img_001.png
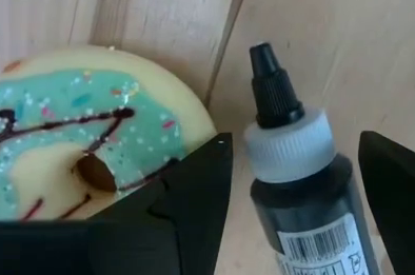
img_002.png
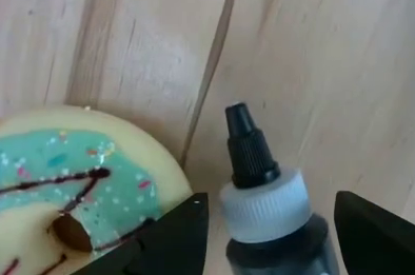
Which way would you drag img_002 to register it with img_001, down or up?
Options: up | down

up

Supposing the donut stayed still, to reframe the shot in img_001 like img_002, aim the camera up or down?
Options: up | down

up

